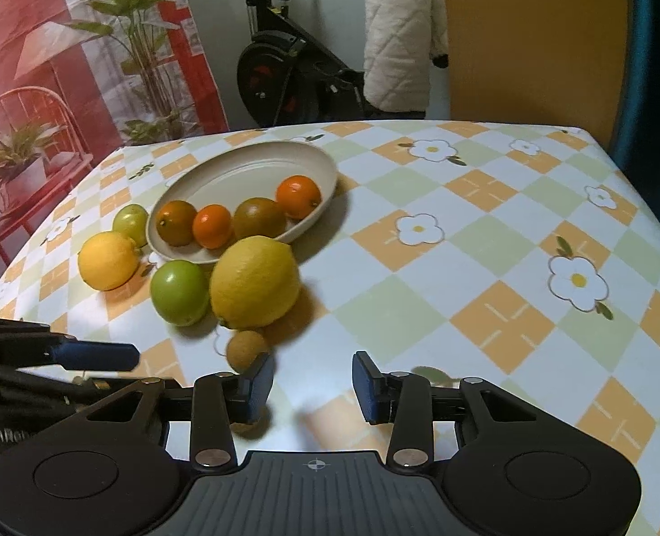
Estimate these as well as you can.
What's the z-distance of point (63,180) from the camera?
~767 millimetres
Pick the farther one: point (187,326) or point (472,22).
point (472,22)
Could you estimate how much farther point (183,15) is from the camera than point (26,270)?
~456 millimetres
